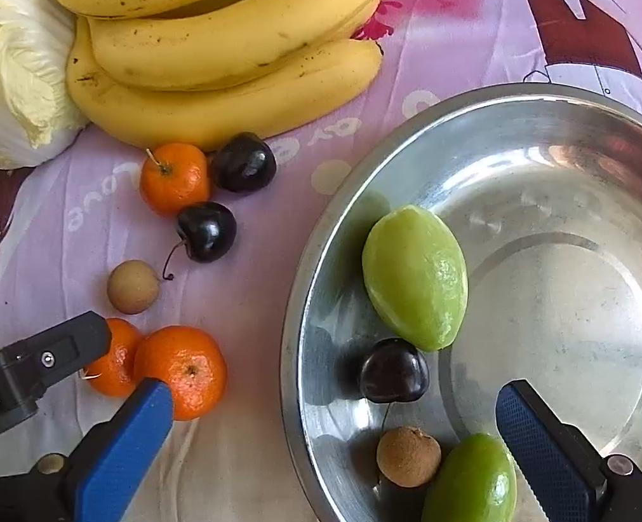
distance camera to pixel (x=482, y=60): 0.184 metres
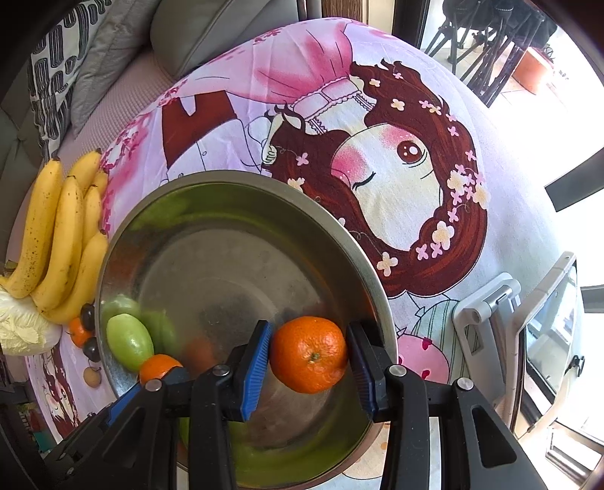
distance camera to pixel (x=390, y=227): 0.136 metres
